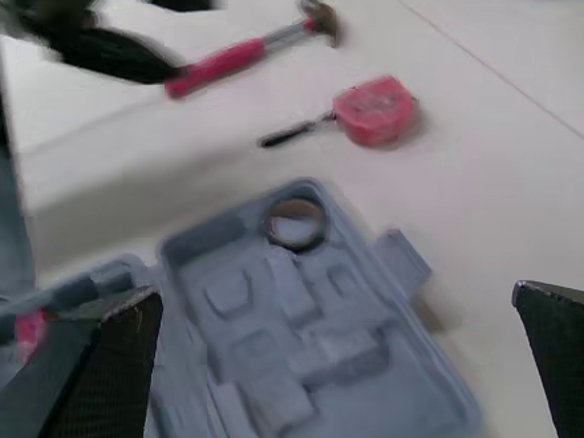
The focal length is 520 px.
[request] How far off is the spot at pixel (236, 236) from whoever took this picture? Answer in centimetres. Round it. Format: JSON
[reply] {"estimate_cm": 35}
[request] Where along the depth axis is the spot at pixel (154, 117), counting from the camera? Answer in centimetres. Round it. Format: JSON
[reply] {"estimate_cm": 47}
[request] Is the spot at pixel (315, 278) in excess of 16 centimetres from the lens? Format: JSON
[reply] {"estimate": true}
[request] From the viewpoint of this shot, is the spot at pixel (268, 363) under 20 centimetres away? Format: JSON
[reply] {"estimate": false}
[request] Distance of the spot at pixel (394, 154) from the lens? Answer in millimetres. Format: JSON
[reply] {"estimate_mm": 388}
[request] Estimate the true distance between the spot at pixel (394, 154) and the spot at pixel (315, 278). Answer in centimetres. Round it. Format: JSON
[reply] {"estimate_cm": 13}
